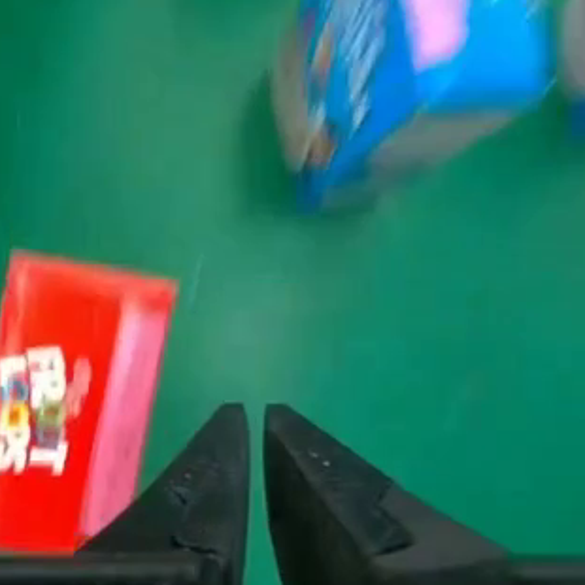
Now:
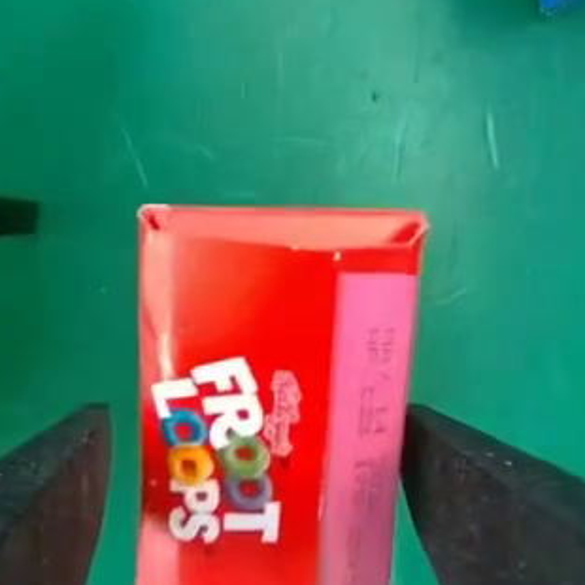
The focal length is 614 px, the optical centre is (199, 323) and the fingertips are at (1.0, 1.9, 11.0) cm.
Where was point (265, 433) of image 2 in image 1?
[66, 398]
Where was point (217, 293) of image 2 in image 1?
[51, 306]
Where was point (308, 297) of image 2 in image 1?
[103, 316]
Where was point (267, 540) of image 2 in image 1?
[55, 474]
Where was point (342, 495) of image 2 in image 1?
[107, 444]
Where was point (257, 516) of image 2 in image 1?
[52, 451]
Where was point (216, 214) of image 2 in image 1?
[58, 264]
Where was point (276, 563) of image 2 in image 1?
[58, 490]
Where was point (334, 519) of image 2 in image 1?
[100, 460]
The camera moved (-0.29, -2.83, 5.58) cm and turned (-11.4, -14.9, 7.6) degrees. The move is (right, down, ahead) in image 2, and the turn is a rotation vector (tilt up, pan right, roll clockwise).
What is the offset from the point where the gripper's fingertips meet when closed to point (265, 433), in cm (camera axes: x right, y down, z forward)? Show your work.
Match in image 1: (66, 398)
Lens distortion: small
Corrected for the turn = (66, 398) rotated by (11.4, 14.9, -7.6) degrees = (231, 281)
Disparity in y = 281 − 433 = -152 px
Pixels from centre = 281 − 323 = -42 px
Depth = (focal length × move down − pixels from centre × move ahead) ÷ disparity = (614 × (-2.83) − (-42) × 5.58) ÷ (-152) = (-1737.62 − (-234.36)) ÷ (-152) = -1503.26 ÷ (-152) = 9.9 cm
Right of the camera = (x − centre x) × depth ÷ focal length = (265 − 199) × 9.9 ÷ 614 = 1.1 cm
Down from the camera = (y − centre y) × depth ÷ focal length = (433 − 323) × 9.9 ÷ 614 = 1.8 cm
From the fingertips = (right, down, depth) − fingertips = (1.1, 1.8, 9.9) − (1.0, 1.9, 11.0) = (0.1, -0.1, -1.1) cm
Between the fingers? yes
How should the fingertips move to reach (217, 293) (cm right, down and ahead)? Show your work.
Match in image 1: (51, 306)
Lens distortion: small
Corrected for the turn = (51, 306) rotated by (11.4, 14.9, -7.6) degrees = (203, 193)
Disparity in y = 193 − 293 = -100 px
Pixels from centre = 193 − 323 = -130 px
Depth = (focal length × move down − pixels from centre × move ahead) ÷ disparity = (614 × (-2.83) − (-130) × 5.58) ÷ (-100) = (-1737.62 − (-725.4)) ÷ (-100) = -1012.22 ÷ (-100) = 10.1 cm
Right of the camera = (x − centre x) × depth ÷ focal length = (217 − 199) × 10.1 ÷ 614 = 0.3 cm
Down from the camera = (y − centre y) × depth ÷ focal length = (293 − 323) × 10.1 ÷ 614 = -0.5 cm
From the fingertips = (right, down, depth) − fingertips = (0.3, -0.5, 10.1) − (1.0, 1.9, 11.0) = (-0.7, -2.4, -0.9) cm
Between the fingers? no
